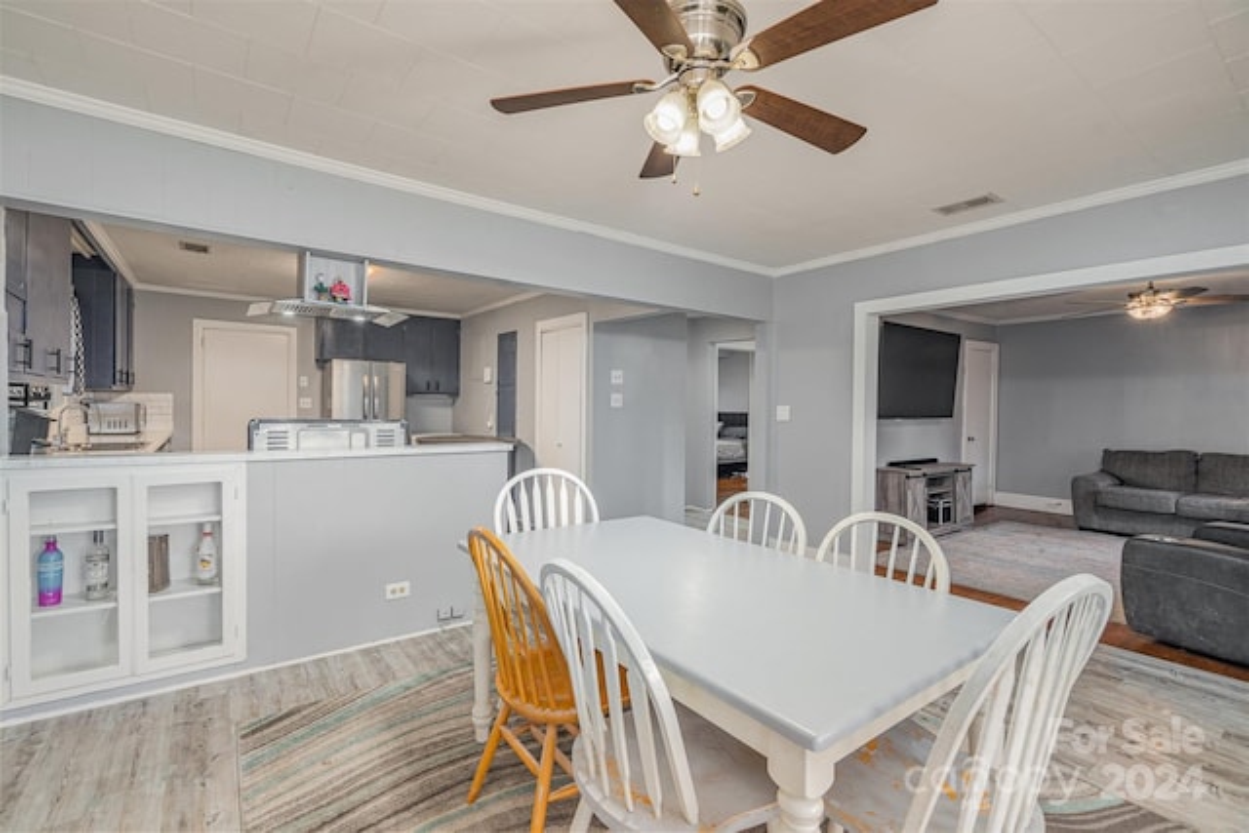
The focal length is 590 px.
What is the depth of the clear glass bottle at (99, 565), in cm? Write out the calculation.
Endpoints: (97, 529), (97, 600)
True size ≈ 29.6 cm
Apparent size = 600 − 529 = 71 px
Distance = focal length × true size / apparent size = 590 × 29.6 / 71 = 246.0 cm
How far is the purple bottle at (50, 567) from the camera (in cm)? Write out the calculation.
Endpoints: (49, 535), (49, 607)
True size ≈ 28.9 cm
Apparent size = 607 − 535 = 72 px
Distance = focal length × true size / apparent size = 590 × 28.9 / 72 = 236.8 cm
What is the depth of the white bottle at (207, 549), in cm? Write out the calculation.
Endpoints: (206, 522), (206, 585)
True size ≈ 28.4 cm
Apparent size = 585 − 522 = 63 px
Distance = focal length × true size / apparent size = 590 × 28.4 / 63 = 266.0 cm
